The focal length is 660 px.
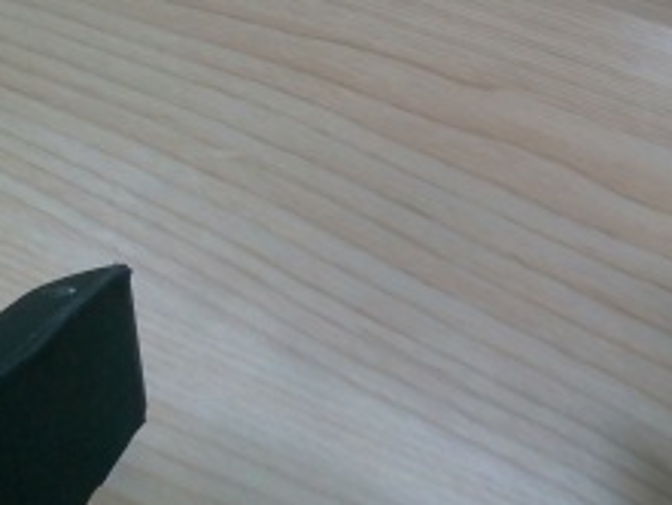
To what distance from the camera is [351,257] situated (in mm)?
132

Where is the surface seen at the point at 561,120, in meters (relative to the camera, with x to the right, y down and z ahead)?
(0.053, -0.031, 0.151)

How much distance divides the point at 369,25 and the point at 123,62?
0.061 metres

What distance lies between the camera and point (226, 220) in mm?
138

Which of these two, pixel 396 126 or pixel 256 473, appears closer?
pixel 256 473

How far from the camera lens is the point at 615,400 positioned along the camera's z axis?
0.113 meters

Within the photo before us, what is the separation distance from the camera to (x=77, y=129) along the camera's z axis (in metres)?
0.153

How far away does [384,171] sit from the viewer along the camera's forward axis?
0.144 m

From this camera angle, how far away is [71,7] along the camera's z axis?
0.176 meters

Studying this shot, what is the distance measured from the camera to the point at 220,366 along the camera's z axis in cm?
12.0

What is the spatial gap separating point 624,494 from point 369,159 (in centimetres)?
8.3

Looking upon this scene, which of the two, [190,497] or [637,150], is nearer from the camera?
[190,497]

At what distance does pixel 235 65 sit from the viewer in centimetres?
16.3

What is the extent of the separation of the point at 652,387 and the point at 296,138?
9.0cm

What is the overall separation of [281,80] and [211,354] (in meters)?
0.071

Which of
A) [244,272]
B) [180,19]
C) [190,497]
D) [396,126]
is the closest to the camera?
[190,497]

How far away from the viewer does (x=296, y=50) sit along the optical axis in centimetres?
16.5

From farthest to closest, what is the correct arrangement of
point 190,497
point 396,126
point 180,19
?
point 180,19, point 396,126, point 190,497

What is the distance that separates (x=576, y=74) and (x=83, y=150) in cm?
11.7

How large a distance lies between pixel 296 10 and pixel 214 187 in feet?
0.199

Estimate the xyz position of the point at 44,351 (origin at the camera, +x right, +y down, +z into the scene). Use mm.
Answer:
(-29, 10, 70)

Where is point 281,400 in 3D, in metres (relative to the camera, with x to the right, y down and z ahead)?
(-0.009, 0.026, 0.117)
